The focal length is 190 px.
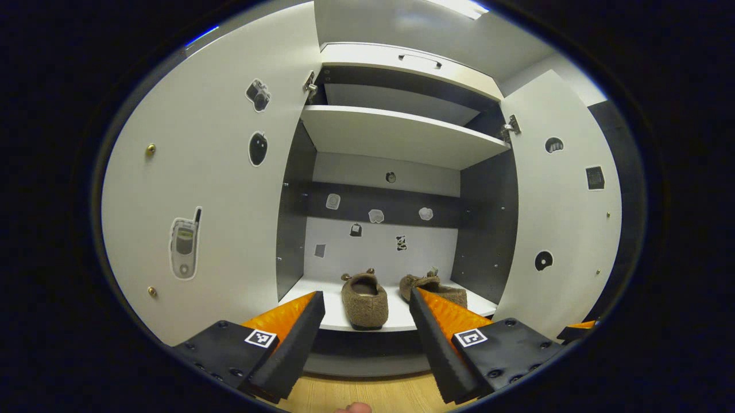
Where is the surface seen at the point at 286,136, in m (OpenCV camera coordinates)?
(-0.133, -0.138, 0.264)

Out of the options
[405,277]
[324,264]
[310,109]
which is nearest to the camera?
[310,109]

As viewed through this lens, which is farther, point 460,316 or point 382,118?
point 382,118

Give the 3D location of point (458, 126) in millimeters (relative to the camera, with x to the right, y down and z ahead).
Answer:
(208, -214, 338)

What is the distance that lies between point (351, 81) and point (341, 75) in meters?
0.040

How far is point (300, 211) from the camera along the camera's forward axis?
1.552 feet

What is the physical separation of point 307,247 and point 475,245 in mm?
517

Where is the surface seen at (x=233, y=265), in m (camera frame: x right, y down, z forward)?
(-0.144, 0.069, 0.154)

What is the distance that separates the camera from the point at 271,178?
0.239m

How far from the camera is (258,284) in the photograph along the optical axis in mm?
207

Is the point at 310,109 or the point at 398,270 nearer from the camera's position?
the point at 310,109

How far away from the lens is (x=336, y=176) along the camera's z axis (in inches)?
22.19

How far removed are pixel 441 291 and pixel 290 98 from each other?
19.75 inches

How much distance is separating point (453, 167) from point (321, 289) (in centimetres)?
60.9

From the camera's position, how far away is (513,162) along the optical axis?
32.7 centimetres

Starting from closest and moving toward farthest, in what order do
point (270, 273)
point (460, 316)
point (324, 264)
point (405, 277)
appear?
point (460, 316) → point (270, 273) → point (405, 277) → point (324, 264)

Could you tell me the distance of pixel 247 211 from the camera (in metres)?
0.184

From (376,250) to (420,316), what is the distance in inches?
17.98

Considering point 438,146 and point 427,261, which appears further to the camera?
point 427,261

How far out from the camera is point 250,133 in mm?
161

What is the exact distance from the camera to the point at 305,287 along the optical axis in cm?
44.7

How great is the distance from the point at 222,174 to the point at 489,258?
0.567 m

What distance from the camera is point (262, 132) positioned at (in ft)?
0.607
